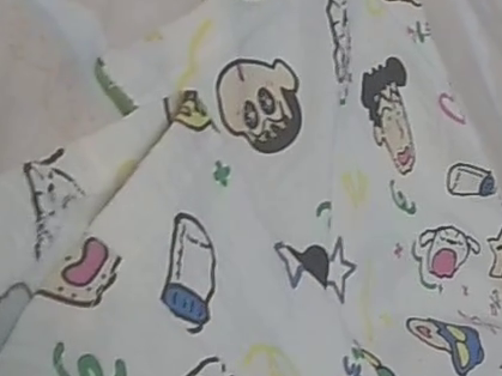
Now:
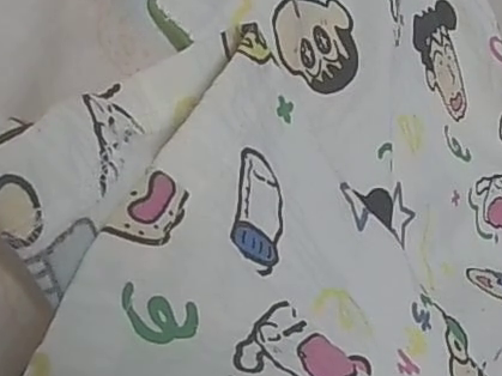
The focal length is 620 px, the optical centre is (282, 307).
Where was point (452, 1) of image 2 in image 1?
[403, 59]
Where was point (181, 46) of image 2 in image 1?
[126, 110]
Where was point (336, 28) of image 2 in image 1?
[281, 89]
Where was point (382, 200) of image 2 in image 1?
[319, 257]
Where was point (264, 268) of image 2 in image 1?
[194, 326]
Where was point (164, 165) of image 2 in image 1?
[98, 231]
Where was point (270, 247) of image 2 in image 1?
[201, 306]
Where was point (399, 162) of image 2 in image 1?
[339, 218]
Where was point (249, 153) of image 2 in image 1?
[183, 217]
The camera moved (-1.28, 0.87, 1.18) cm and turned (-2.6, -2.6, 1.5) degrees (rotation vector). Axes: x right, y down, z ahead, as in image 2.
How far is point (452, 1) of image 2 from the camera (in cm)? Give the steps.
Match in image 1: (403, 59)
Lens distortion: too large to triangulate
Estimated depth ≈ 29.6 cm
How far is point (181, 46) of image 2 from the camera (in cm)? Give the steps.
Match in image 1: (126, 110)
Lens distortion: too large to triangulate
Estimated depth ≈ 17.6 cm
